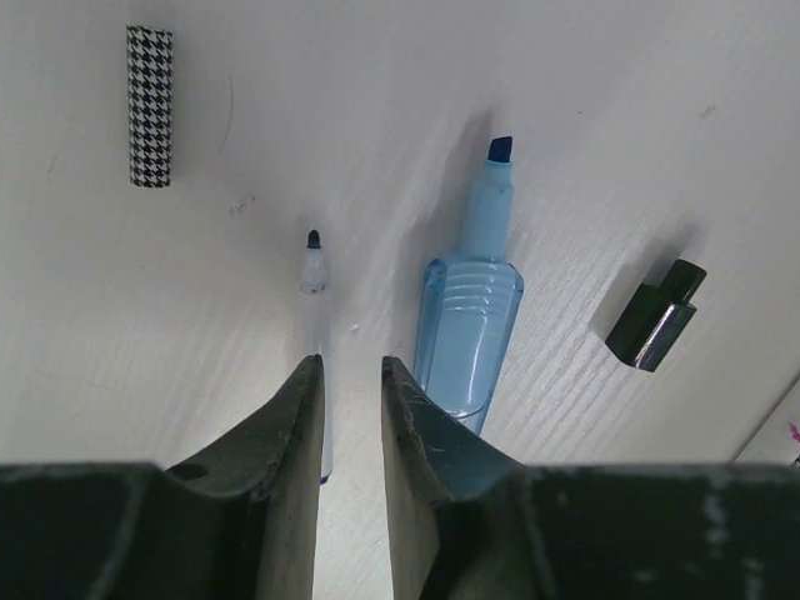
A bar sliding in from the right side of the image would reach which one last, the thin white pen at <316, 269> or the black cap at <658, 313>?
the thin white pen
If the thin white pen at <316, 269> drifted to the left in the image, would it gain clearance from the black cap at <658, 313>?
yes
